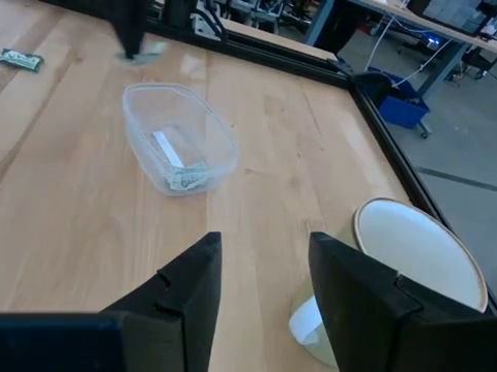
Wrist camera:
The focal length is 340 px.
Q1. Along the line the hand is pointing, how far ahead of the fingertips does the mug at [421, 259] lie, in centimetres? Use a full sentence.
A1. To be level with the mug at [421, 259], the gripper must still advance 9.0 centimetres.

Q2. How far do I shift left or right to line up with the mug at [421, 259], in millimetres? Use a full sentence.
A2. The side offset from the fingertips to the mug at [421, 259] works out to 112 millimetres right.

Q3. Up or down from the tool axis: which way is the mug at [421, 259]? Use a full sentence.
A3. In the tool frame, the vertical direction toward the mug at [421, 259] is down.

